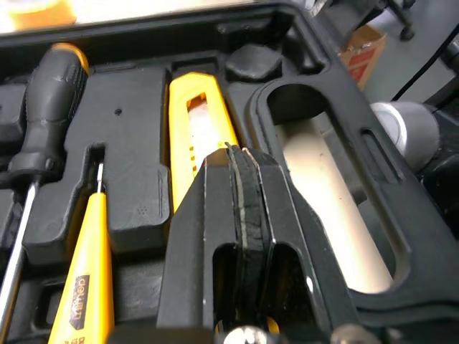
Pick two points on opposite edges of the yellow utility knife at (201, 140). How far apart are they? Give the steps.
Actual span ≈ 2.8 cm
Endpoints: (170, 142), (236, 139)
Span in the image = √((236 − 170)² + (142 − 139)²) = 66 px
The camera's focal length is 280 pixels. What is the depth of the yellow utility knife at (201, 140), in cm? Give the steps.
Distance = focal length × actual span ÷ span in the image = 280 × 2.8 ÷ 66 = 11.9 cm
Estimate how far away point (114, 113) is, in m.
0.12
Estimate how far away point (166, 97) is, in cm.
13.2
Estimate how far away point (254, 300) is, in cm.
6.2
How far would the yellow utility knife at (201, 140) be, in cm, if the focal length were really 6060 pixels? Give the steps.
Distance = focal length × actual span ÷ span in the image = 6060 × 2.8 ÷ 66 = 257.1 cm
